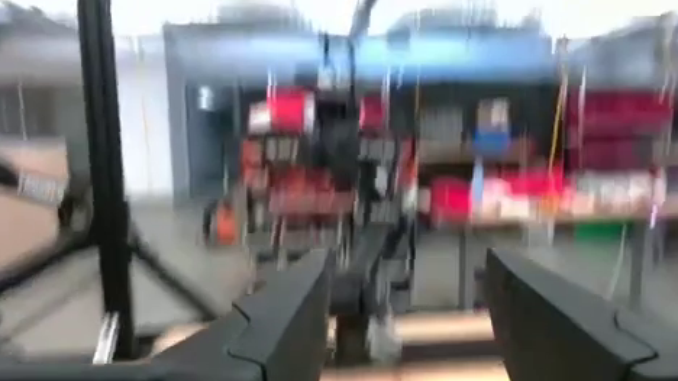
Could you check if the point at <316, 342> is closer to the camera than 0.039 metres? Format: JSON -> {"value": false}
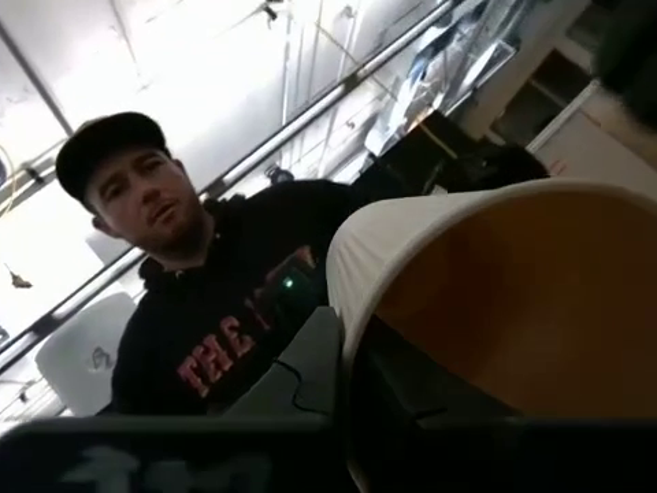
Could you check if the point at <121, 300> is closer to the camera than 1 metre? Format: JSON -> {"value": false}
